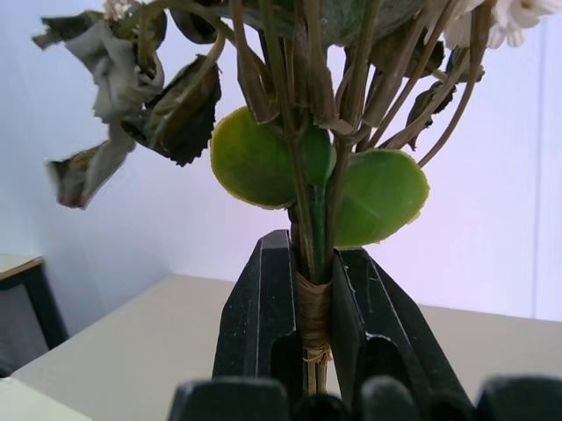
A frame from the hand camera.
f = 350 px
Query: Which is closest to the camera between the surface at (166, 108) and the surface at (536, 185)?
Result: The surface at (166, 108).
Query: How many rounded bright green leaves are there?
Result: Two
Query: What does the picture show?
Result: A black gripper holds a tied bunch of partly withered flowers above a pale surface, with a plain light wall behind.
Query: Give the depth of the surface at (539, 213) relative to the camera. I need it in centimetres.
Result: Roughly 50.7 cm.
